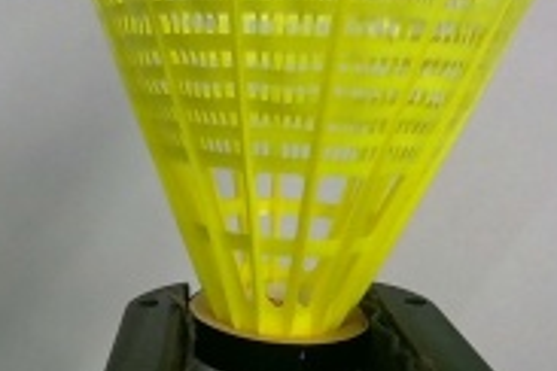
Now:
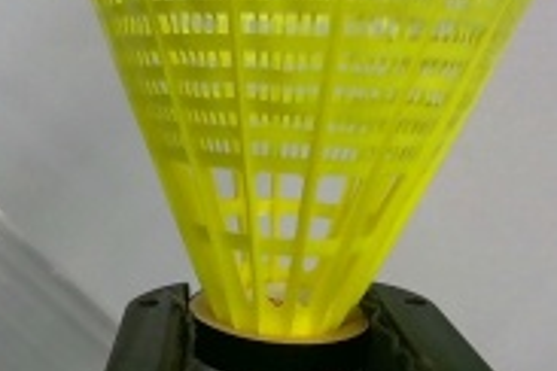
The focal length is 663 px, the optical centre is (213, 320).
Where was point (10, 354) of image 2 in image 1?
out of view
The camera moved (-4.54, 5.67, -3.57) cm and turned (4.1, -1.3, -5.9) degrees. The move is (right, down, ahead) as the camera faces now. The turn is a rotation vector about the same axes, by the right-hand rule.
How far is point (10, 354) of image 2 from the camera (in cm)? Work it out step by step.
Same point in image 1: out of view, so can't triangulate
Estimated depth ≈ 25.4 cm
